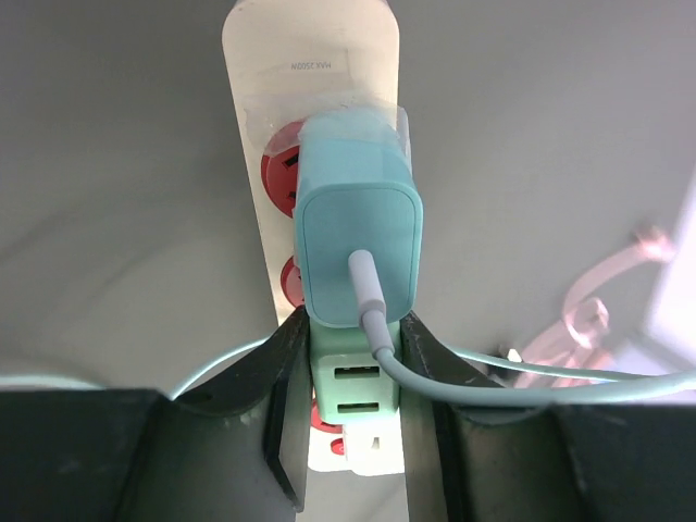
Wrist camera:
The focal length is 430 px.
The estimated depth of point (616,273) from the camera is 22.5 in.
The estimated depth of the power strip near (310,66) from the camera is 4.6 in.
The estimated depth of point (265,138) from the camera is 5.0 in.
The estimated depth of the plug near (358,257) from the camera is 3.7 in.
The estimated depth of point (252,333) from the camera is 9.7 in.
The estimated depth of point (582,92) from the camera is 11.9 in.
